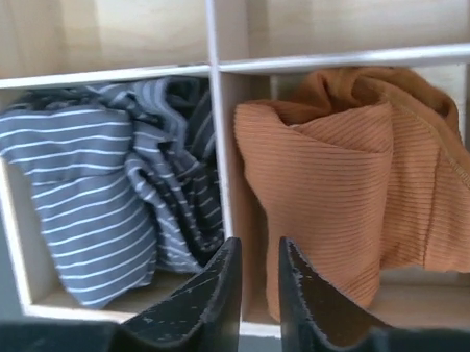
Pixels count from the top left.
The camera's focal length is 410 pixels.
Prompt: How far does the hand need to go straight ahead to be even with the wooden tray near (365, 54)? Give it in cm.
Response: Approx. 4.8 centimetres.

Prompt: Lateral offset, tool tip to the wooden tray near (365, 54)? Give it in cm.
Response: 3.7 centimetres right, roughly.

